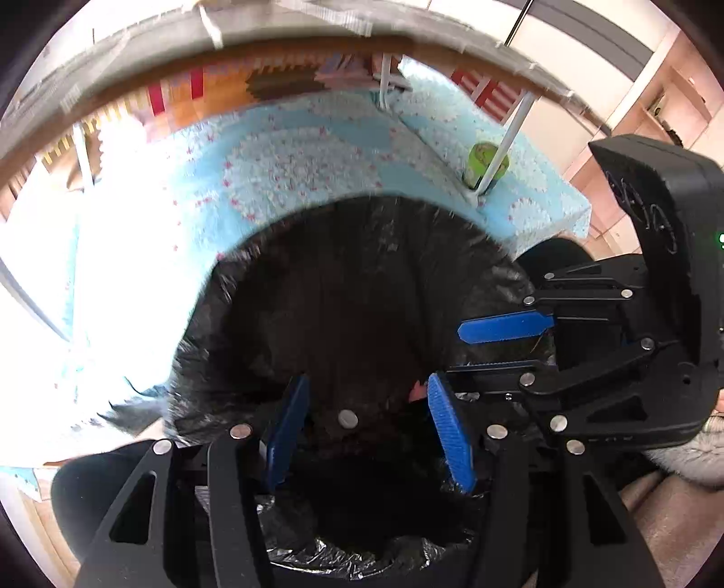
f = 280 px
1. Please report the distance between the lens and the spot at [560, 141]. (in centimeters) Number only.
112.6
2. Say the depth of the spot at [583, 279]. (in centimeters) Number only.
13.2
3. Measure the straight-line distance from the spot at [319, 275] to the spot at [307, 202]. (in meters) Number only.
0.206
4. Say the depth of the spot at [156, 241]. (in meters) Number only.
0.273
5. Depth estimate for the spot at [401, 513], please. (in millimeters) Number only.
152
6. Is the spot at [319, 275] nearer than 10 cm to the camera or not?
no
